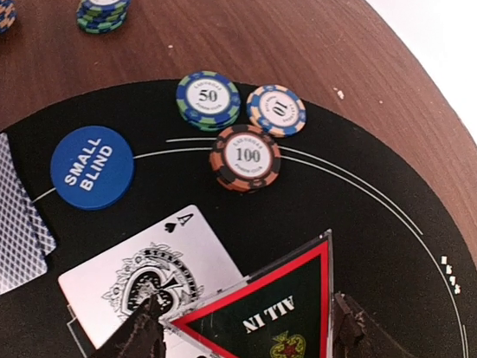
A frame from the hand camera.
Operator: The blue button, left of the hand or right of it? Answer in a sentence.
Robot: I'd say left.
Operator: Robot self-check: advance 3 cm in gripper direction; still short of the card near column 177, row 260? Answer yes or no.
Robot: Yes.
Operator: Left or right: which way must the jaws travel to line up with the card near column 177, row 260? Answer in a sentence.
Robot: I'd say left.
Operator: Along the approach direction, how far is the blue button past the fingertips? Tell me briefly.
Robot: 7.0 cm along the approach axis.
